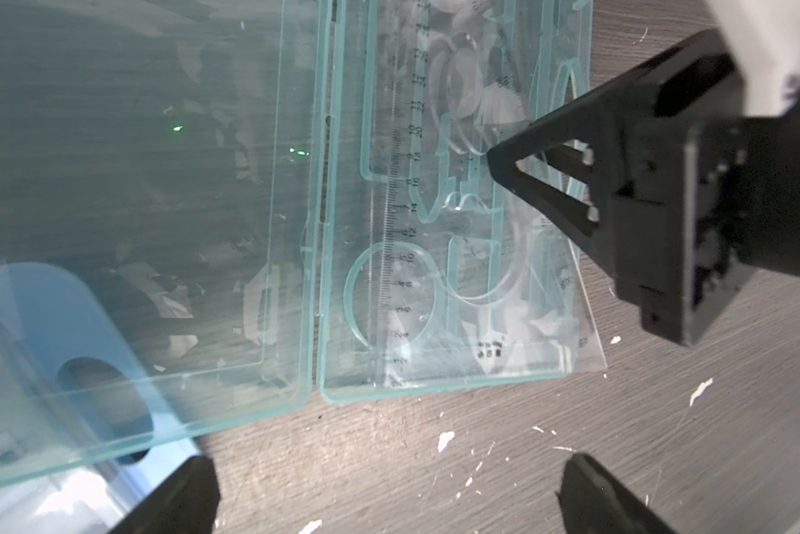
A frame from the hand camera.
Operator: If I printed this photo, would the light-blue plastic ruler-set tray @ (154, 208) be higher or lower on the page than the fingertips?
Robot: The light-blue plastic ruler-set tray @ (154, 208) is higher in the photo.
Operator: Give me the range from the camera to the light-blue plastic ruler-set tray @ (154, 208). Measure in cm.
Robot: The light-blue plastic ruler-set tray @ (154, 208) sits 14.5 cm from the camera.
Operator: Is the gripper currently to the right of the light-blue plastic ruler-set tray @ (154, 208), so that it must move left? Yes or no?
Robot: yes
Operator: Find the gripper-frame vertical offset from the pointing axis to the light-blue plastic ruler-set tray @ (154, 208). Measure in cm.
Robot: In the gripper frame, the vertical correction needed to align with the light-blue plastic ruler-set tray @ (154, 208) is 3.7 cm up.
